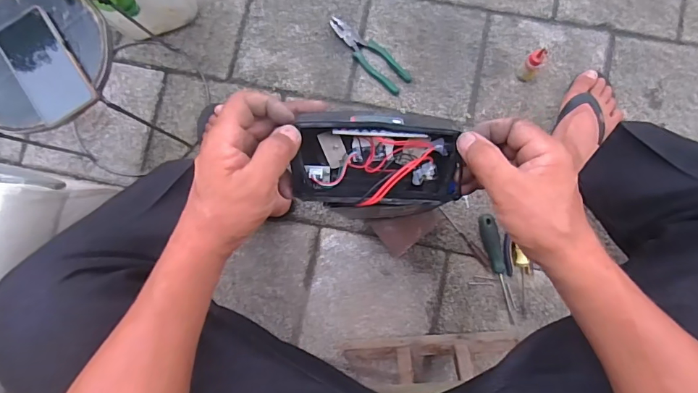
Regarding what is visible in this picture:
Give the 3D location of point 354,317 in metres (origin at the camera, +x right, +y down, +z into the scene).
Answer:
(0.012, 0.227, 0.805)

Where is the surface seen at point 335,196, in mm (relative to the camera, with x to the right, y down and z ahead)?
(-12, -1, 410)

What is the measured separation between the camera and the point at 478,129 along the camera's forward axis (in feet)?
1.206

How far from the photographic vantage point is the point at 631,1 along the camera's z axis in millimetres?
786

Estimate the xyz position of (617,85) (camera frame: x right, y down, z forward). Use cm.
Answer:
(52.9, -21.8, 78.3)

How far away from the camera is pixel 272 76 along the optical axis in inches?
33.66

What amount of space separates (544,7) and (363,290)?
0.669 metres

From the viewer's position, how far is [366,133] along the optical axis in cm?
37.9

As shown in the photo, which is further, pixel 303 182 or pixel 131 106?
pixel 131 106

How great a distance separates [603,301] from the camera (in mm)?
314

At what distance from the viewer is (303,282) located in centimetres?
82.2

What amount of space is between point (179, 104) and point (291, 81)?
229mm

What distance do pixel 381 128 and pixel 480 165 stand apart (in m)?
0.095

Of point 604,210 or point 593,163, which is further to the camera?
point 593,163

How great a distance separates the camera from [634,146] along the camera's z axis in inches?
20.95

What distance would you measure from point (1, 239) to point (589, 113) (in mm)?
870

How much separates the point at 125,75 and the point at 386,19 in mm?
552

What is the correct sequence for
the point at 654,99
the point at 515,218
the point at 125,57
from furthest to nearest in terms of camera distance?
the point at 125,57, the point at 654,99, the point at 515,218

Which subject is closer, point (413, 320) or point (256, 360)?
point (256, 360)

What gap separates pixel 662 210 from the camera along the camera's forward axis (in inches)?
16.81

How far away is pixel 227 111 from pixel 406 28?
0.600m

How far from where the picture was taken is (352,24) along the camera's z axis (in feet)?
2.767

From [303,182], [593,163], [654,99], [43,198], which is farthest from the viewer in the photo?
[654,99]
